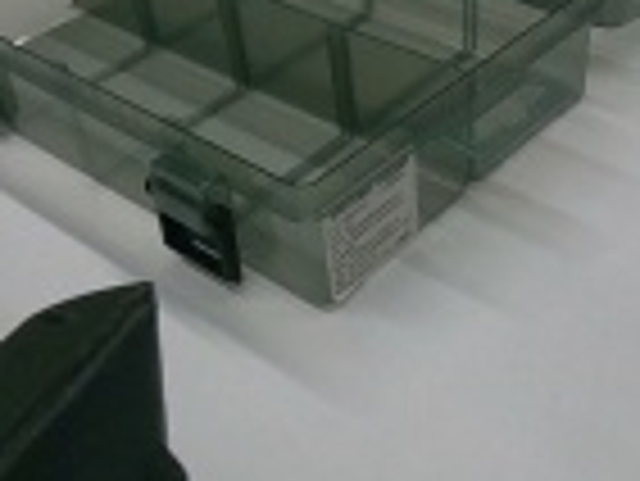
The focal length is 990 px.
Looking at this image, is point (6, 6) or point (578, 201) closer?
point (578, 201)

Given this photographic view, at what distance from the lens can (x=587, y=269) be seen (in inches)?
10.15

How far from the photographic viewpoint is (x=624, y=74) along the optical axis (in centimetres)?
32.5

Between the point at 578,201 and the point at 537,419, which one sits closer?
the point at 537,419

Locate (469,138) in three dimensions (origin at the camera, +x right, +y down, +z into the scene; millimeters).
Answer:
(42, -28, 273)

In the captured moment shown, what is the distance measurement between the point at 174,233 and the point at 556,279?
102 millimetres

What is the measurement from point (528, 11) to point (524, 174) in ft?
0.199

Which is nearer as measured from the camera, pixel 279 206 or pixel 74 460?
pixel 74 460

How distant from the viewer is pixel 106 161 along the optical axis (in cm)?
30.0

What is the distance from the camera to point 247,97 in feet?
1.109

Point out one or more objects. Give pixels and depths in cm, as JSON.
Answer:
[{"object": "compartment box", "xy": [242, 74], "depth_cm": 34.0}]

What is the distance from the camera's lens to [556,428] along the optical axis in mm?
220

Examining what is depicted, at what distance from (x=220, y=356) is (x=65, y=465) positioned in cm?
17.8

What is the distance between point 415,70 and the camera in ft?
0.906

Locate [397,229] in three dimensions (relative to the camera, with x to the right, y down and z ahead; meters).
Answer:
(0.021, -0.003, 0.265)

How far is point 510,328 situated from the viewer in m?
0.246

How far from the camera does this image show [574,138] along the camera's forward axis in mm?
302

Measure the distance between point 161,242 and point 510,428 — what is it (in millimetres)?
118
